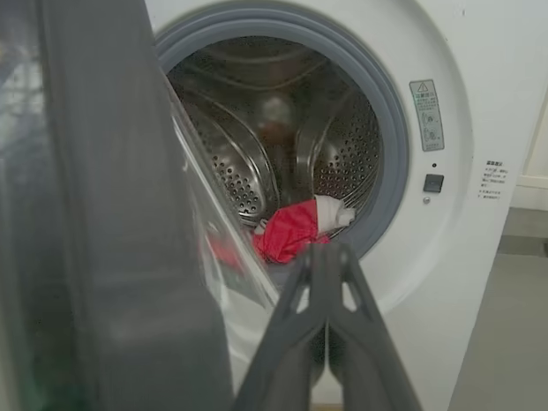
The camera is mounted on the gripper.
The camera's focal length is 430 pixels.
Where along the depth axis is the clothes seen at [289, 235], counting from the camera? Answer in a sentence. The estimated depth of the clothes seen at [289, 235] from the camera is 586 mm.
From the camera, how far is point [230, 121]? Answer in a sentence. Relative to the camera, point [230, 121] sits at a depth of 845 mm.
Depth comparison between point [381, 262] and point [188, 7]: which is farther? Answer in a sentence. Comparing point [381, 262] with point [188, 7], the object at greater depth is point [381, 262].
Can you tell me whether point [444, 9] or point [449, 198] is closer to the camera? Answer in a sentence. Depth-wise, of point [444, 9] and point [449, 198], the nearer is point [444, 9].
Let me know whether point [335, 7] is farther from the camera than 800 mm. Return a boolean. False
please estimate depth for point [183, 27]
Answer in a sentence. The z-distance from the camera to point [183, 27] is 444 mm.
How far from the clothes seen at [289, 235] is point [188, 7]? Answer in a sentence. A string stretched from point [188, 7] to the clothes seen at [289, 235] would measure 297 mm.
